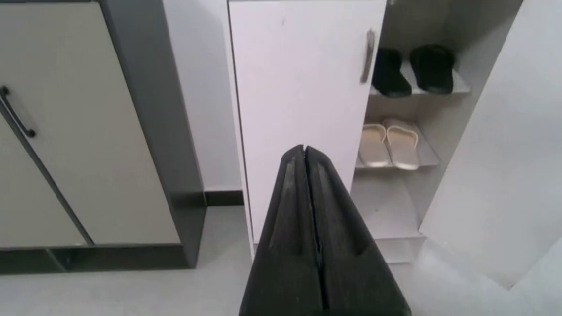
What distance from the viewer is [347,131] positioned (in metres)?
0.636

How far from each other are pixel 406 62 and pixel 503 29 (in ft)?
0.678

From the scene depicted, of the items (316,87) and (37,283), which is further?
(37,283)

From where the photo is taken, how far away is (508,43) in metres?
0.564

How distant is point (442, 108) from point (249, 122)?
0.468 m

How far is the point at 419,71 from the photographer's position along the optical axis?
2.270 feet

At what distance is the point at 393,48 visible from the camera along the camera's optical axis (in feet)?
2.609

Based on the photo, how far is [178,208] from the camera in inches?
31.97

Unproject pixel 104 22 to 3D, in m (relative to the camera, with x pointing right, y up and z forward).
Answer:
(-0.279, 0.214, 0.507)

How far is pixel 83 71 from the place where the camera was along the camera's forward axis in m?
0.551

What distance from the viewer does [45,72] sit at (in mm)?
550

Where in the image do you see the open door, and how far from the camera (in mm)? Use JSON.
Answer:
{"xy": [527, 137], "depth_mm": 589}

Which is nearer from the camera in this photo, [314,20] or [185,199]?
[314,20]

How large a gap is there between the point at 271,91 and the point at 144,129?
0.262 m

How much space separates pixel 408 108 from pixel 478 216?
344 mm

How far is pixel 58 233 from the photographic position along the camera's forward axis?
79.6 centimetres

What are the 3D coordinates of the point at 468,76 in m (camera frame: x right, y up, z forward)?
(0.388, 0.168, 0.667)
